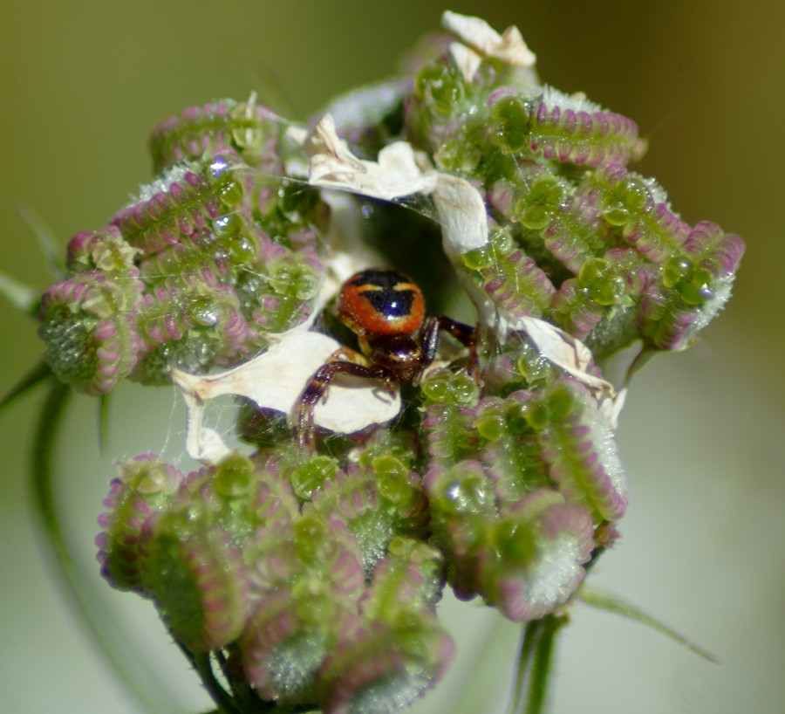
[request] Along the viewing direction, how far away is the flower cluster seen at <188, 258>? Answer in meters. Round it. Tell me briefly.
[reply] It's roughly 0.05 m from the lens.
